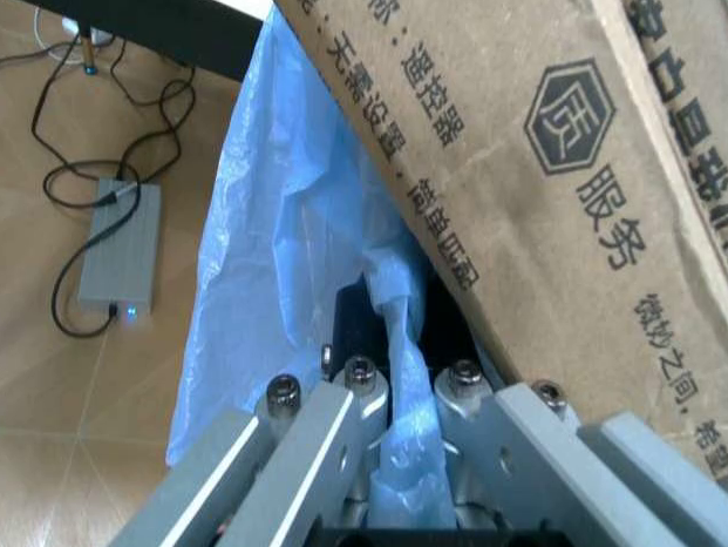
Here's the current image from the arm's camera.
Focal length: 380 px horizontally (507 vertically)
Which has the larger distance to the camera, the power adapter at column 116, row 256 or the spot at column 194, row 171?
the spot at column 194, row 171

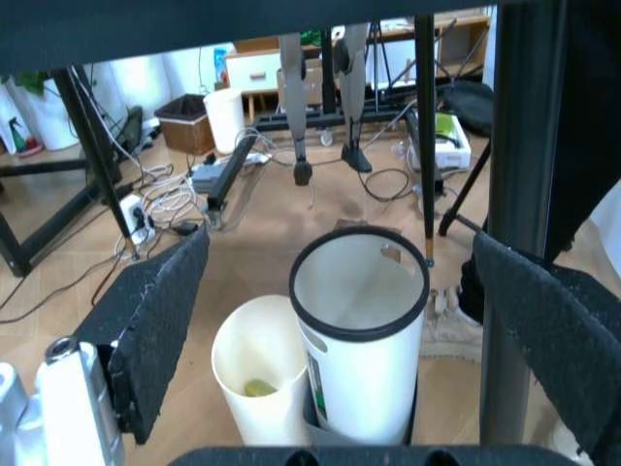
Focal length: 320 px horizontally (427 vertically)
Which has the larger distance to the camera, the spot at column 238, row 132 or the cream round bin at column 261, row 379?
the spot at column 238, row 132

